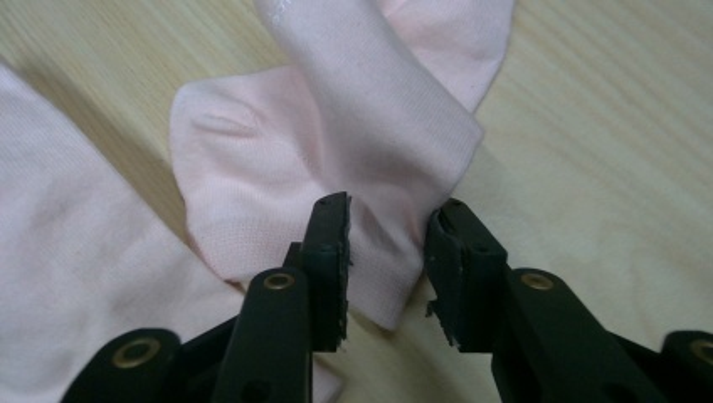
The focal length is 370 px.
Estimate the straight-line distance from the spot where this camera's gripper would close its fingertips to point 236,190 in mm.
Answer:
50

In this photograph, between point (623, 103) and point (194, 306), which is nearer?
point (194, 306)

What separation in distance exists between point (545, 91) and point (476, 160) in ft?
0.123

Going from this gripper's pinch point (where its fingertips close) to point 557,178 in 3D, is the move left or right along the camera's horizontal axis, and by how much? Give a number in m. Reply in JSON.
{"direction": "right", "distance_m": 0.059}

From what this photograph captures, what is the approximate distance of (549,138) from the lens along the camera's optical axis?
126 mm

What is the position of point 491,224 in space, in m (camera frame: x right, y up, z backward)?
(0.044, -0.008, -0.119)

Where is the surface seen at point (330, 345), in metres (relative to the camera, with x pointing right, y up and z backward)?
(-0.005, -0.030, -0.076)

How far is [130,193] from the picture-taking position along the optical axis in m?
0.120

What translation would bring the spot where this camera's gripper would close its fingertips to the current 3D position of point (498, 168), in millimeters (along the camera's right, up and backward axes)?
(39, 18, -11)

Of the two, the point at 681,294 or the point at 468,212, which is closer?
the point at 468,212

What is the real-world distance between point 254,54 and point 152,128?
4.5 cm

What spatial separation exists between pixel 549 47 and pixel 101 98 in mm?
163

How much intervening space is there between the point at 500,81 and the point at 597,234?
0.202 feet

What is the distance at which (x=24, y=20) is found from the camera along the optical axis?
0.450 ft

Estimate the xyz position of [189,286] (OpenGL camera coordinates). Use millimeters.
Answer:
(-44, -23, -96)

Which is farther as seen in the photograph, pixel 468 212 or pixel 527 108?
pixel 527 108

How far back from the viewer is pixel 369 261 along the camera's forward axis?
0.094 metres

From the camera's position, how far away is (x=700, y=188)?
0.122 meters

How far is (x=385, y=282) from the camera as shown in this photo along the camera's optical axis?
0.093 metres

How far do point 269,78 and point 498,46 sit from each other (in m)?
0.084

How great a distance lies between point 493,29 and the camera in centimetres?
13.6

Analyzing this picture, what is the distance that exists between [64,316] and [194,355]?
0.082 metres

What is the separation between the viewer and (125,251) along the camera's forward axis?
116 mm

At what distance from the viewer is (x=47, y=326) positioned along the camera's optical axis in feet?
0.362

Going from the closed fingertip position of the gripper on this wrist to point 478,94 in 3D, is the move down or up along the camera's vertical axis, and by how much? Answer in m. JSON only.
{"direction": "up", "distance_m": 0.044}
